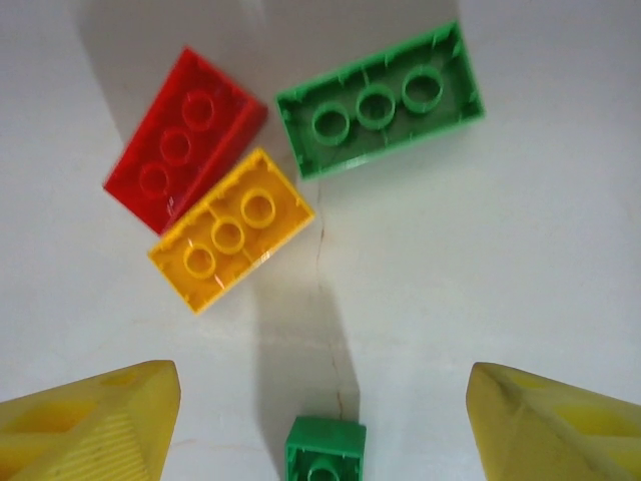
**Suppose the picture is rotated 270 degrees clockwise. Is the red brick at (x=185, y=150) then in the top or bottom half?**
bottom

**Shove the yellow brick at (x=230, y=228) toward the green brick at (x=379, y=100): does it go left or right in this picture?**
right

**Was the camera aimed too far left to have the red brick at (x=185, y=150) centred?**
no

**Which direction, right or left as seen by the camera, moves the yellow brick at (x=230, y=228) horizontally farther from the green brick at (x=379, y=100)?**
left

